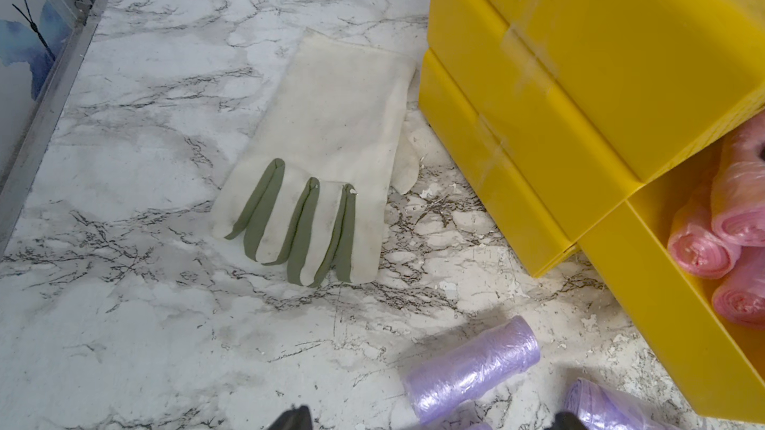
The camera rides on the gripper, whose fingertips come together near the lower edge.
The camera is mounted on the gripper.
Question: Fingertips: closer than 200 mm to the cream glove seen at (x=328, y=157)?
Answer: No

